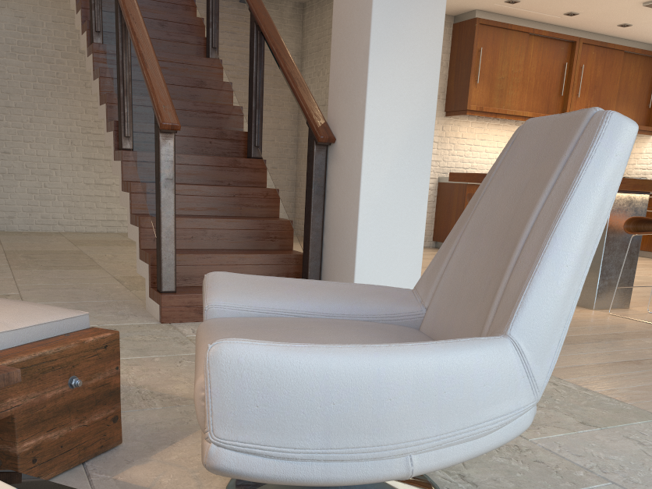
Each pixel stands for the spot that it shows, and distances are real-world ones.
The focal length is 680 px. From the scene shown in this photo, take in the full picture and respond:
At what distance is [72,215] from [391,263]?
5940mm

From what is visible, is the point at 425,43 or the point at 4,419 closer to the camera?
the point at 4,419

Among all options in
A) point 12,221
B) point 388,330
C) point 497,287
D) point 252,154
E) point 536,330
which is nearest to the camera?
point 536,330

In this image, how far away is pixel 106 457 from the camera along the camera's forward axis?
1.90m

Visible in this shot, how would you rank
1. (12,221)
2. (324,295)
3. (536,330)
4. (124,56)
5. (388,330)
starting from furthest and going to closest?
(12,221) > (124,56) > (324,295) > (388,330) > (536,330)

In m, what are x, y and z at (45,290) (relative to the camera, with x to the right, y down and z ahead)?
(-1.87, 0.30, 4.54)

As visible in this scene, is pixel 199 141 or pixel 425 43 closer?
pixel 425 43

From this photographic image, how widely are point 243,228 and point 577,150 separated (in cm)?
306

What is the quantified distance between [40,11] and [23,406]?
7784 mm

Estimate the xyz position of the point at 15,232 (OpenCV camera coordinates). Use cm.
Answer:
(-373, -14, 832)

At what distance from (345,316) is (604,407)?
130 cm

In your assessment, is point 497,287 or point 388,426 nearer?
point 388,426

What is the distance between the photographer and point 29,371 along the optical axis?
1.65m

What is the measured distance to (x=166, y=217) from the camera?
3.74m

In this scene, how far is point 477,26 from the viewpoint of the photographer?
866 cm

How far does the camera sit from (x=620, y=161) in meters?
1.54

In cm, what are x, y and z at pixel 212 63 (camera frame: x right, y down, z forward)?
(-90, -140, 576)

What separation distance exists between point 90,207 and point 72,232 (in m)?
0.39

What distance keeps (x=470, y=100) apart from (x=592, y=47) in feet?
6.77

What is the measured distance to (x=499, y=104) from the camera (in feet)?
29.5

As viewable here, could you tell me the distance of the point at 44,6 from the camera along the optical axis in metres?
8.39

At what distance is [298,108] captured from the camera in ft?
14.4

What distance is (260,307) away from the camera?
1.99m
